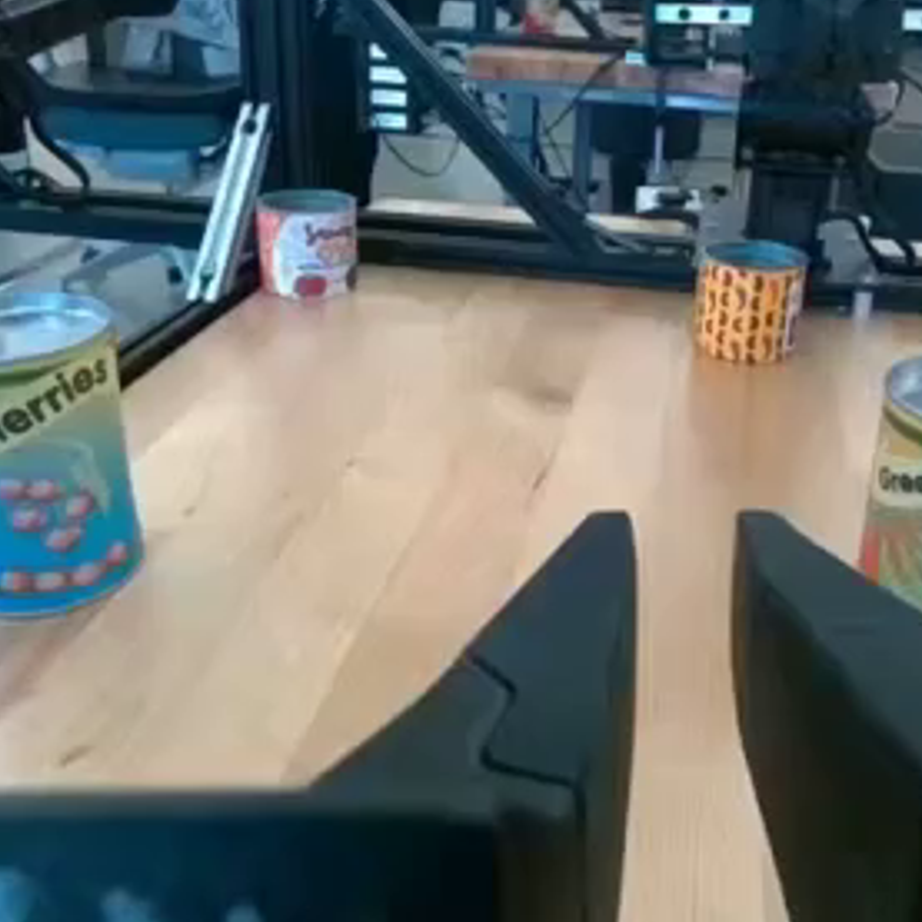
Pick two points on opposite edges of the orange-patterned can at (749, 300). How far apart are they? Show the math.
Actual size ≈ 6.1 cm
Endpoints: (696, 295), (799, 306)
Size in pixels = sqrt((799 - 696)^2 + (306 - 295)^2) = 104 px
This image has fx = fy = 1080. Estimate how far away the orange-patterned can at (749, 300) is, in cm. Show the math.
Distance = focal length * actual size / size in pixels = 1080 * 6.1 / 104 = 63.3 cm
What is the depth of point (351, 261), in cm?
72.6
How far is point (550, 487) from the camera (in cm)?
48.8
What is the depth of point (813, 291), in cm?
73.7
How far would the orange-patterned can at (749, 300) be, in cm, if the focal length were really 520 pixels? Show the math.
Distance = focal length * actual size / size in pixels = 520 * 6.1 / 104 = 30.5 cm
